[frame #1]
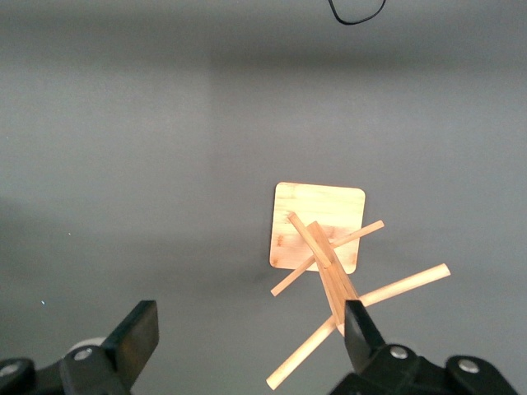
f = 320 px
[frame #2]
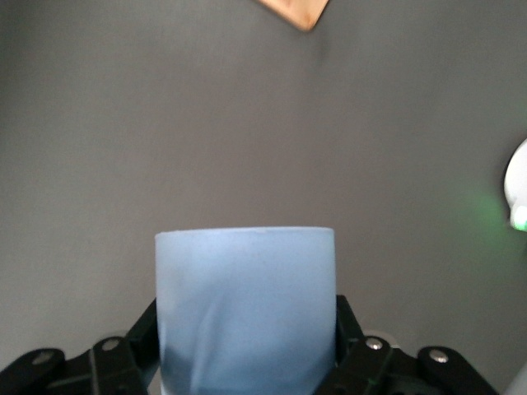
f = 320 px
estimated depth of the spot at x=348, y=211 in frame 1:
586 millimetres.
